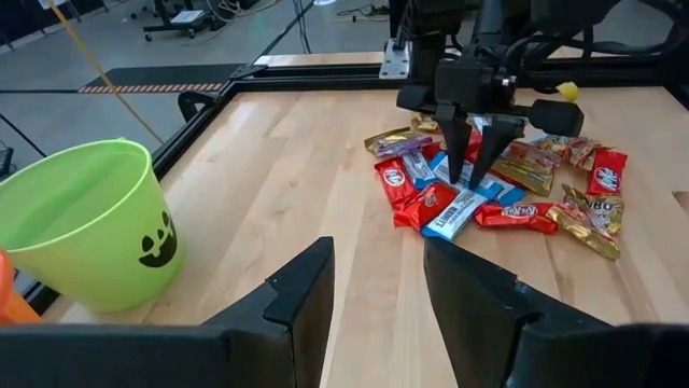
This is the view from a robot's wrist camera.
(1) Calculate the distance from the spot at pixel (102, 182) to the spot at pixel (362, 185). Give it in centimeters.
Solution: Around 28.9 centimeters, point to point.
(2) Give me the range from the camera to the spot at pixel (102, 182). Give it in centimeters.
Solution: Approximately 37.1 centimeters.
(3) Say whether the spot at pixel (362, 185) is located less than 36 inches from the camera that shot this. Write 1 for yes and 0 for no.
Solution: 1
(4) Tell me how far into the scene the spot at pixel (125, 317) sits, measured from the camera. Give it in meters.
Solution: 0.334 meters, roughly.
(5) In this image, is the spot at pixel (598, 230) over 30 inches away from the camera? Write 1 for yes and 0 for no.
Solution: 0
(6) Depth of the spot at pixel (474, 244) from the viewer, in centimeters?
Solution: 35.2 centimeters, roughly.
